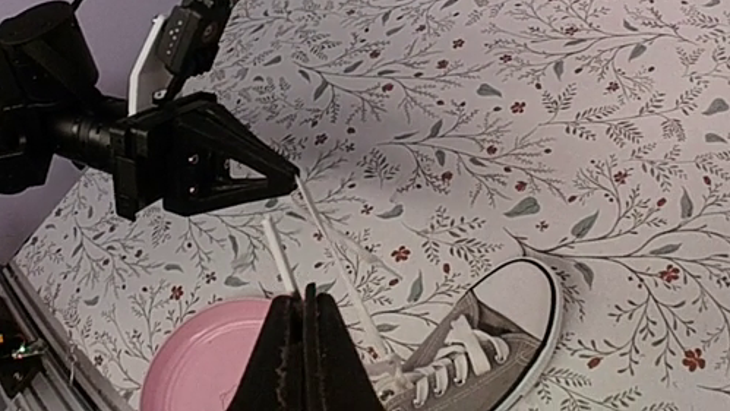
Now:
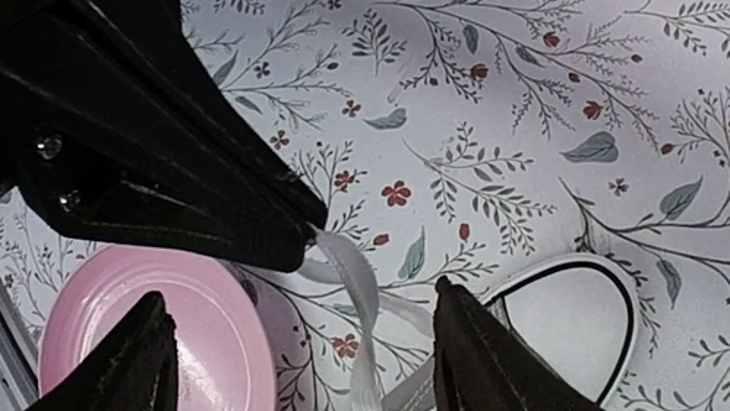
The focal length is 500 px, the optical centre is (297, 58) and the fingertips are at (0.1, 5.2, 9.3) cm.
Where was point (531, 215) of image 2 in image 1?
[488, 252]
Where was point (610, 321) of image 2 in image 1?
[545, 303]
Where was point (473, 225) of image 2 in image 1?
[451, 264]
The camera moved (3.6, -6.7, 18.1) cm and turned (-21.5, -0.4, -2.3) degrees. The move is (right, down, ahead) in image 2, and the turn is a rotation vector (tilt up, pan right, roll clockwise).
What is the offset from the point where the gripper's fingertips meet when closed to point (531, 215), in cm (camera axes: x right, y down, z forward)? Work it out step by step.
Same point in image 1: (488, 252)
Lens distortion: too large to triangulate
Depth by eye ≈ 24.8 cm
Right of the camera ≈ 13.0 cm
Down from the camera ≈ 8.8 cm
From the fingertips = (right, down, depth) - fingertips = (13.0, 8.8, 24.8) - (0.1, 5.2, 9.3) = (12.9, 3.6, 15.5) cm
Between the fingers? no
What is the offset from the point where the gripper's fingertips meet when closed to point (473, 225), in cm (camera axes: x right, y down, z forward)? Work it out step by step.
Same point in image 1: (451, 264)
Lens distortion: too large to triangulate
Depth by eye ≈ 26.0 cm
Right of the camera ≈ 9.9 cm
Down from the camera ≈ 9.5 cm
From the fingertips = (right, down, depth) - fingertips = (9.9, 9.5, 26.0) - (0.1, 5.2, 9.3) = (9.8, 4.3, 16.7) cm
Between the fingers? no
